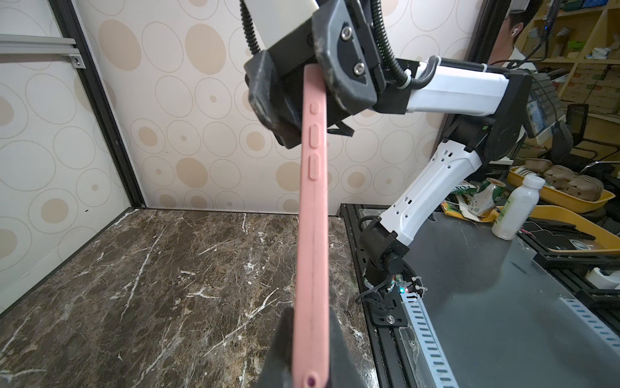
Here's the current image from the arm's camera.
Prompt: Estimate the extra distance from the camera to the point at (72, 171) compared with the point at (428, 368).
Response: Roughly 20.0 centimetres.

Prompt: For the log: distance between the point at (182, 126) and the point at (171, 42)?
Response: Roughly 20.2 centimetres.

Prompt: please estimate depth for the point at (182, 126)
Response: Roughly 66.2 centimetres.

